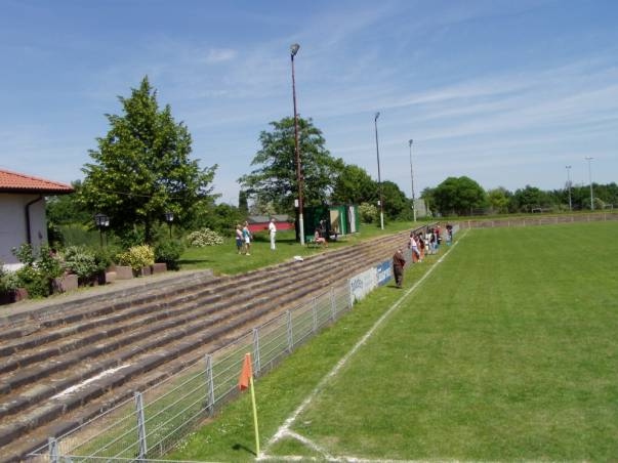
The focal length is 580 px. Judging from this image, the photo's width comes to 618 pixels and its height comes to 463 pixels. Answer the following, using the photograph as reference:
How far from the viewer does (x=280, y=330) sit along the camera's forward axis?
1378 centimetres

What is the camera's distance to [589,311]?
615 inches

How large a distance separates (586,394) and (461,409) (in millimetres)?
2041

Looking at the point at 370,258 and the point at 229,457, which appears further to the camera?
the point at 370,258

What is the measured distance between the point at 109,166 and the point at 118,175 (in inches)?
32.7

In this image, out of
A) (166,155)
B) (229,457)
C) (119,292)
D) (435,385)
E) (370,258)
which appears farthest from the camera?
(370,258)

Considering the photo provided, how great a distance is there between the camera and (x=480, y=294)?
20.0 m

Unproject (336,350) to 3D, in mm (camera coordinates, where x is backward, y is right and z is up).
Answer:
(-13094, 625, -2698)

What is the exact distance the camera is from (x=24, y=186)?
16.4 meters

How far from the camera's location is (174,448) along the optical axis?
784 centimetres

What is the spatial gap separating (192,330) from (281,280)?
8020 mm

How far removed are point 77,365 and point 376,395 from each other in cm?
537

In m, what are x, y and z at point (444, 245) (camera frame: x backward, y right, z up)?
(-47.19, 11.02, -1.13)

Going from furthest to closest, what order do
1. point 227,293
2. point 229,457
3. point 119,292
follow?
point 227,293 > point 119,292 > point 229,457

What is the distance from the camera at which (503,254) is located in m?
35.0

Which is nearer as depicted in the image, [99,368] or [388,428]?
[388,428]

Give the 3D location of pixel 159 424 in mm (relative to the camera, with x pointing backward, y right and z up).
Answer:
(-7855, -2029, -2619)

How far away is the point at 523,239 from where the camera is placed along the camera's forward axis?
4816 centimetres

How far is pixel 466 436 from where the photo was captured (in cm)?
761

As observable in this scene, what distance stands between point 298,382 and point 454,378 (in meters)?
2.81

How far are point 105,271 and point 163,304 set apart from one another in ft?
10.6

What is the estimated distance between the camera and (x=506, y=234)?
57.5 m

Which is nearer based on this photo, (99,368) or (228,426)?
(228,426)
